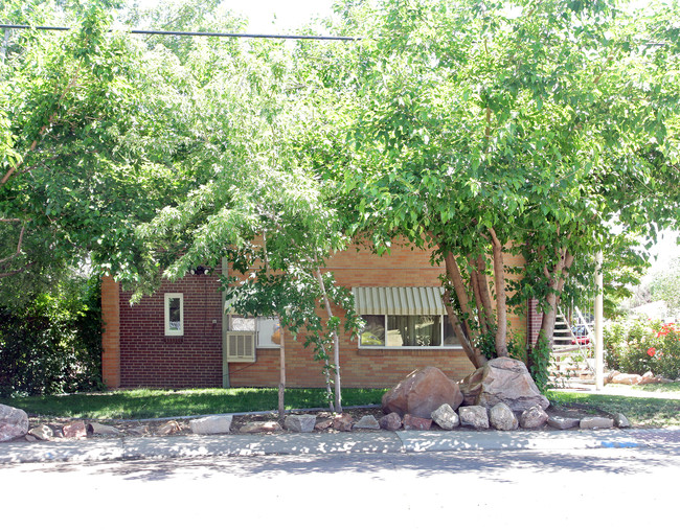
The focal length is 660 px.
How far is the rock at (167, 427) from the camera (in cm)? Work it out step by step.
Edge pixels: (157, 432), (180, 426)
True span ≈ 39.0 cm
Apparent span = √((180 - 157)² + (432 - 426)²) = 24 px
Depth = focal length · true span / apparent span = 660 · 39.0 / 24 = 1072.5 cm
